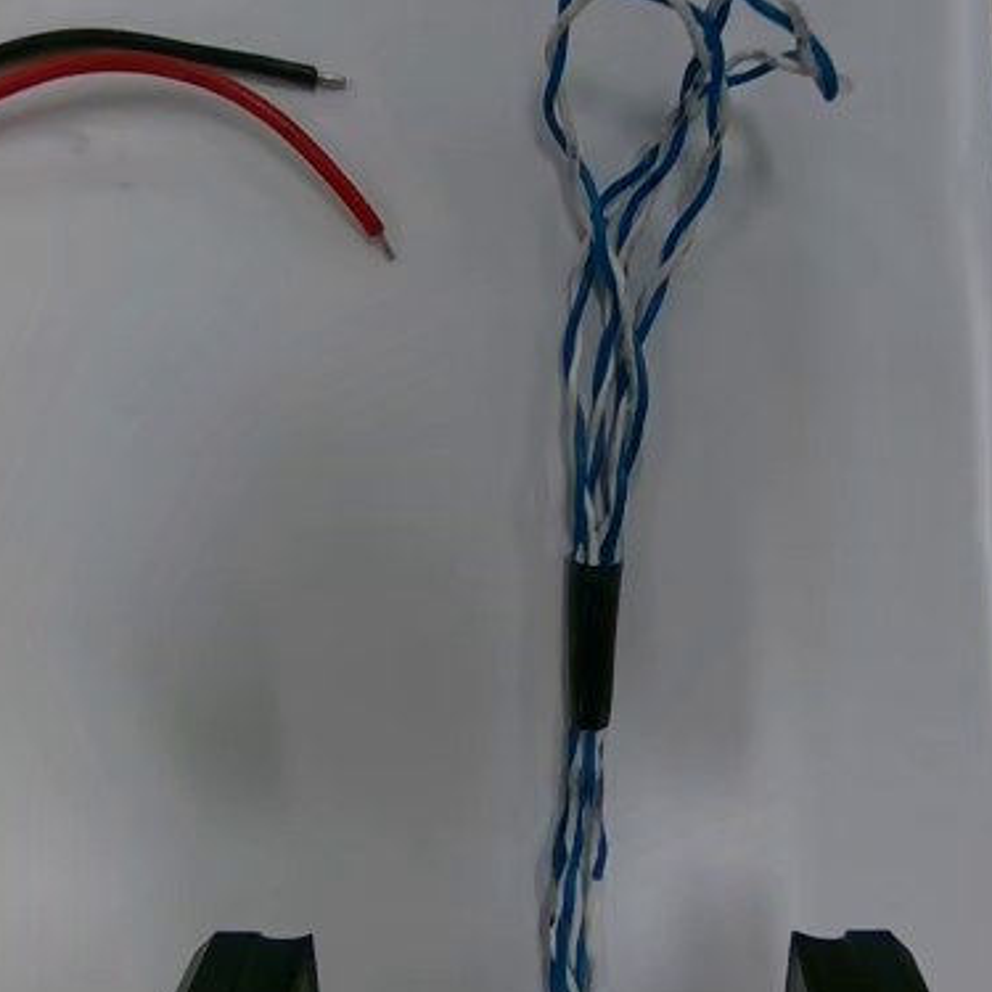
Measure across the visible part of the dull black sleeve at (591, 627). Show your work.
True size ≈ 2.0 cm
Edges: (586, 732), (594, 568)
Size in pixels = √((594 − 586)² + (732 − 568)²) = 164 px
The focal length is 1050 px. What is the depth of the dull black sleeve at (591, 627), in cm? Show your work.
Distance = focal length × true size ÷ size in pixels = 1050 × 2.0 ÷ 164 = 12.8 cm
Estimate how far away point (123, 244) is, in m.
0.11
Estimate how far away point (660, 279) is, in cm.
11.3
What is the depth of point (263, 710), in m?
0.12
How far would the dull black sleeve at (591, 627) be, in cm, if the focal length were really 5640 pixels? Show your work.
Distance = focal length × true size ÷ size in pixels = 5640 × 2.0 ÷ 164 = 68.8 cm
